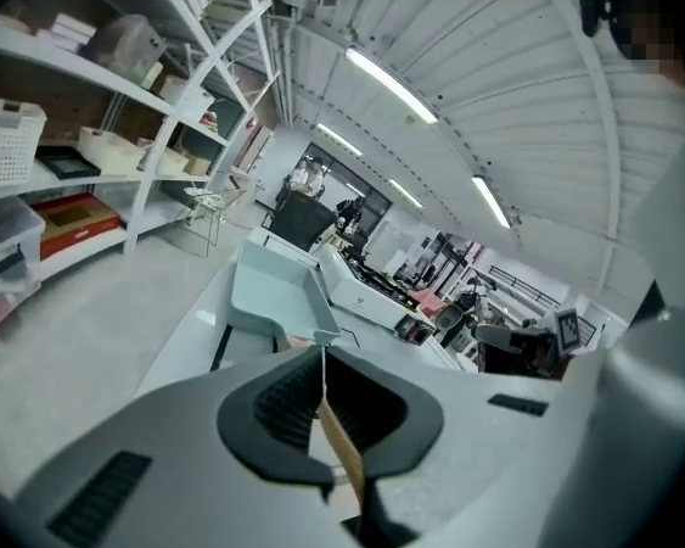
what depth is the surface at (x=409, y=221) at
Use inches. Approx. 203.0 in.
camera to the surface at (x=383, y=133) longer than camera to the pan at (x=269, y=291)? Yes.
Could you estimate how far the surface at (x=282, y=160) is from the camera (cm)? Approx. 432.8 cm.
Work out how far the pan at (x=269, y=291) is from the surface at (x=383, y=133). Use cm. Approx. 397.2 cm.
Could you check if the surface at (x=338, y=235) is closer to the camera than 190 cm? No.
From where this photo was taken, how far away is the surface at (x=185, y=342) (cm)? Approx. 13.3 cm.
